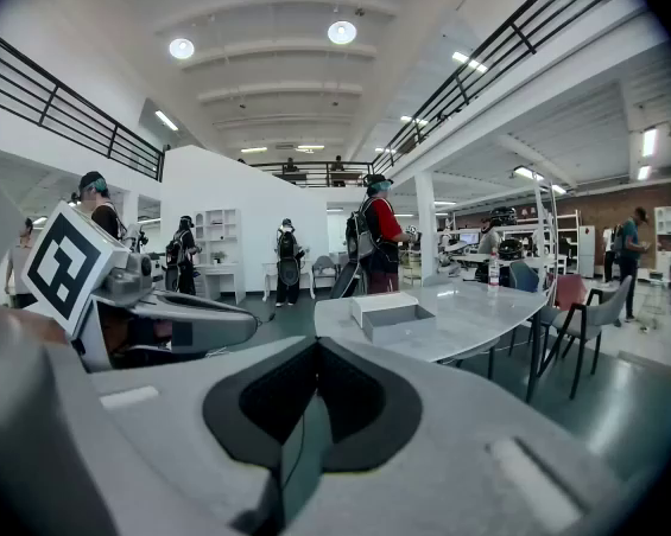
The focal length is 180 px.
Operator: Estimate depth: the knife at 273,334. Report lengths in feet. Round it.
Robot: Knife not visible.
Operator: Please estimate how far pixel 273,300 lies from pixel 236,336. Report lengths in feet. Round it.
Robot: 11
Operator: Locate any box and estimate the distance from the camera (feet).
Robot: 402,318, 2 ft
